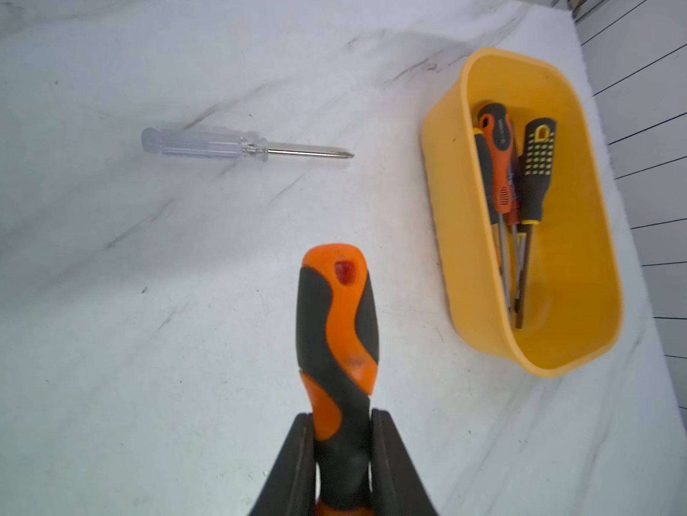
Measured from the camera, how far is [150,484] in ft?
0.519

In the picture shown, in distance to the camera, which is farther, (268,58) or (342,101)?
(342,101)

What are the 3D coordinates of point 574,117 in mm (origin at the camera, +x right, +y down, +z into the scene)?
(213, -122, 276)

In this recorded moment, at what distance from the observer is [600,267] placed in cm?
27.8

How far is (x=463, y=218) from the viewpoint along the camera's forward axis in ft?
0.740

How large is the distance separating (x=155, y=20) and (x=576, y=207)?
37.5 cm

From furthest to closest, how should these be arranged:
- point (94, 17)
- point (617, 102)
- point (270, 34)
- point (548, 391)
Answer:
point (617, 102) > point (548, 391) > point (270, 34) > point (94, 17)

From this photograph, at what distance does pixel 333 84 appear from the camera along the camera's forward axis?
0.239 metres

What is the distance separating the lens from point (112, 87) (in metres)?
0.171

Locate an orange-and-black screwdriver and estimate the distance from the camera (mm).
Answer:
(338,321), 76 mm

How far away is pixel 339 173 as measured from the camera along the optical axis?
23.2cm

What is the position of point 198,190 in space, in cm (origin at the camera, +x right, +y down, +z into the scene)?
(-9.5, -4.1, 18.5)

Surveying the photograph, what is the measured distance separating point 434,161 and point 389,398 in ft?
0.611

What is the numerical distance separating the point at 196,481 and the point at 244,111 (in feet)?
0.740

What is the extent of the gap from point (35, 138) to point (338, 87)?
0.200 meters

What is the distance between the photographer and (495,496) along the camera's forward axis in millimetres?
262

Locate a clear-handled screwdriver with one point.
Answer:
(217,145)

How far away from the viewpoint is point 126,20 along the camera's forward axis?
178 mm

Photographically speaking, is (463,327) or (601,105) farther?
(601,105)

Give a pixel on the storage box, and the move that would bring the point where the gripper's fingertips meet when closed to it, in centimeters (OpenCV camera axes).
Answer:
(454, 250), offset (9.4, -5.7, 14.7)
